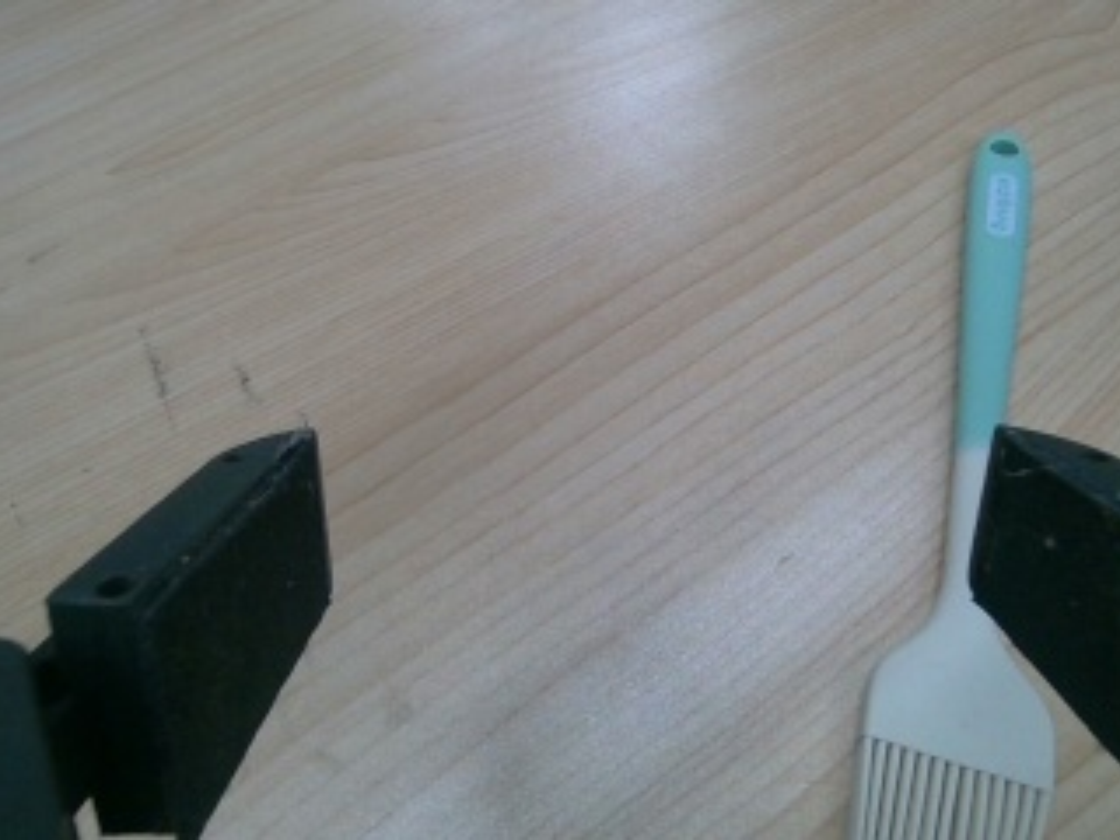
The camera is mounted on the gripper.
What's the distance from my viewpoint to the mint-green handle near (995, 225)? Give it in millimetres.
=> It's about 194 mm away.
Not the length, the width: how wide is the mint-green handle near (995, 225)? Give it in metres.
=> It measures about 0.013 m.
